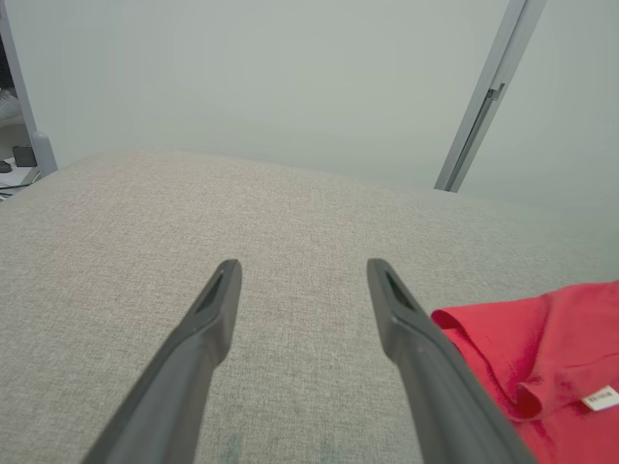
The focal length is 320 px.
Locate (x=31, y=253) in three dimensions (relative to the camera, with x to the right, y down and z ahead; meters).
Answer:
(-0.217, 0.017, 0.241)

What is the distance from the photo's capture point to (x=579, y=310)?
222 mm

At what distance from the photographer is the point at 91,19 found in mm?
626

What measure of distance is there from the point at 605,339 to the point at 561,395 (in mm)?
70

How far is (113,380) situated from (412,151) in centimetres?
73.0

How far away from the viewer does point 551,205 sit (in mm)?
806

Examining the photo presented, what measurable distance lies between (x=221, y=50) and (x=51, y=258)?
1.868ft

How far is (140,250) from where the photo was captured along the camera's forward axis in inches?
10.01

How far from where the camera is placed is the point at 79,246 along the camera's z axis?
252 millimetres

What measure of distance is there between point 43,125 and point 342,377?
3.098 feet

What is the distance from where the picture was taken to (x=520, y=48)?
635 millimetres

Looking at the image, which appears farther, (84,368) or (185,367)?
(84,368)

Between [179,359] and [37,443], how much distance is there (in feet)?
0.474

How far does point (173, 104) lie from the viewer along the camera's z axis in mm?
713

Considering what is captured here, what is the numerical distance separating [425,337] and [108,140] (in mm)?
896

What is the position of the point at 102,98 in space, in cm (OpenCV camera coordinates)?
(-46.6, -30.1, 71.1)

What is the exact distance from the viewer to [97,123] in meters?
0.745

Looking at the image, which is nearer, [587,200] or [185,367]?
[185,367]

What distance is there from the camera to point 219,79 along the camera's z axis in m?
0.682

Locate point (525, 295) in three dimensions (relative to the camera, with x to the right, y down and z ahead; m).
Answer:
(0.188, 0.055, 0.269)

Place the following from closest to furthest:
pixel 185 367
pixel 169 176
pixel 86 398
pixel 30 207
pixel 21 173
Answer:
pixel 185 367 < pixel 86 398 < pixel 30 207 < pixel 169 176 < pixel 21 173

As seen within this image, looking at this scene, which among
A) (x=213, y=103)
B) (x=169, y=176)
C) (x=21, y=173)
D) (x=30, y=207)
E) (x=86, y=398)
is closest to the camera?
(x=86, y=398)

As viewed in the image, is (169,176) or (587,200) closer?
(169,176)
